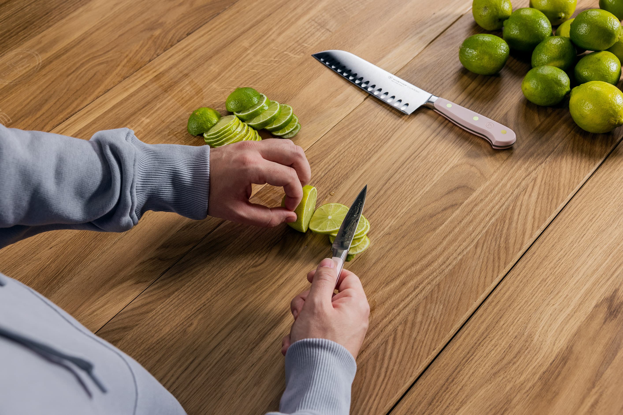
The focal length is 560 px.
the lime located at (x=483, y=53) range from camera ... 686 millimeters
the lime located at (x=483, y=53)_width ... 50 millimeters
